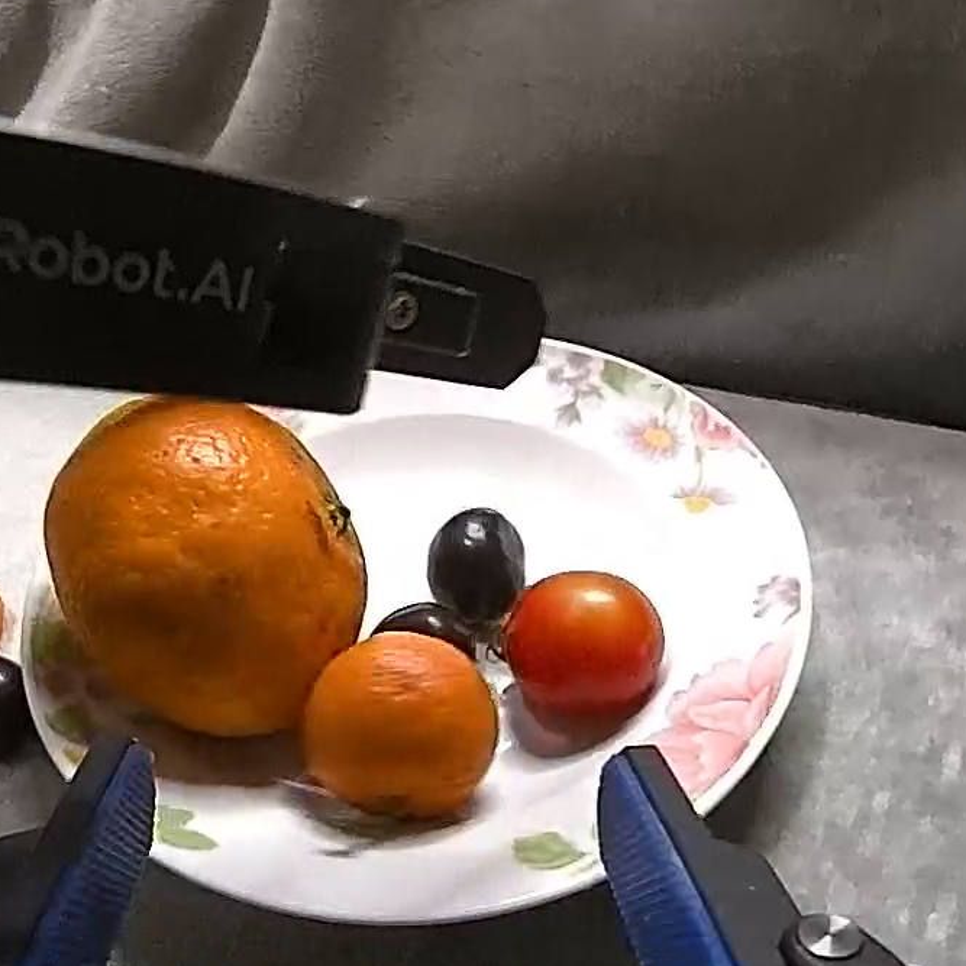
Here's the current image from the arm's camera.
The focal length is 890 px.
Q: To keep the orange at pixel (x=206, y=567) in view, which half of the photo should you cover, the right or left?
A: right
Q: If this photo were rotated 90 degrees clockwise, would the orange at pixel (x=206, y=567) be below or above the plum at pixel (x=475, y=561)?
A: above
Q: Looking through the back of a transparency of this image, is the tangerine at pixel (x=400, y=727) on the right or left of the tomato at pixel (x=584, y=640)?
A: right
